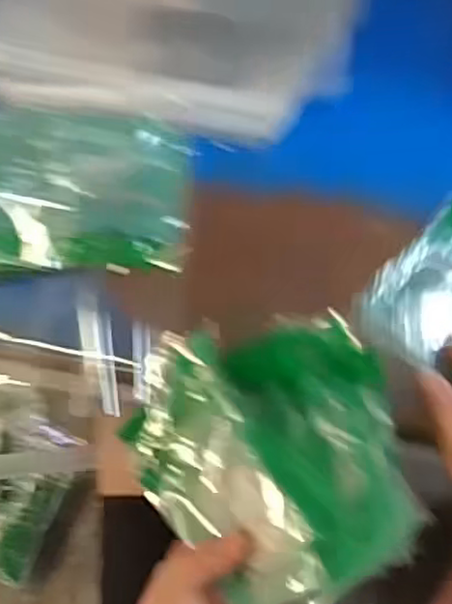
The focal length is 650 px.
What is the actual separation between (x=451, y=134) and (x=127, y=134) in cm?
33.2

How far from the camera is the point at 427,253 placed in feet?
1.617

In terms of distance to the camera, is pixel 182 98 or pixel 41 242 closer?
pixel 41 242

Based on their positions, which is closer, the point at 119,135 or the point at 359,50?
the point at 119,135

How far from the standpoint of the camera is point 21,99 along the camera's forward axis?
61.6cm

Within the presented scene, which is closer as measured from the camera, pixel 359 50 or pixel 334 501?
pixel 334 501

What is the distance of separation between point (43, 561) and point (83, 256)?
0.791 m

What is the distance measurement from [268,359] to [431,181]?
0.389m

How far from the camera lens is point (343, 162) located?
735mm

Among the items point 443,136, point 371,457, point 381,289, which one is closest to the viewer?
point 371,457

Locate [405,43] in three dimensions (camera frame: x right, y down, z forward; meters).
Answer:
(0.185, -0.263, 0.675)

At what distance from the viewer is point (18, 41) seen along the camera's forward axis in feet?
2.245

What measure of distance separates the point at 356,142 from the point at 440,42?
12.8 centimetres

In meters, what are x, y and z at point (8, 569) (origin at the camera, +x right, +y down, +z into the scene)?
(-0.374, 0.463, 1.123)

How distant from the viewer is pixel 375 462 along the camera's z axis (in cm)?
34.9

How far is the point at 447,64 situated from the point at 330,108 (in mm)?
130

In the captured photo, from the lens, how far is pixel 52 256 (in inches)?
20.41

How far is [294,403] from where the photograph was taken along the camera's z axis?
383 mm

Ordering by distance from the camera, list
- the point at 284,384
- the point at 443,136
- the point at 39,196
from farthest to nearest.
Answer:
the point at 443,136 → the point at 39,196 → the point at 284,384

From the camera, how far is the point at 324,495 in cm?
36.0

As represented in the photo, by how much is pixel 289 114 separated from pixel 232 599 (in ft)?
1.283

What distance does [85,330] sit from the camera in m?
0.485

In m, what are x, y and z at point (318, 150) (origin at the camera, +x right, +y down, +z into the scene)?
(0.105, -0.169, 0.741)
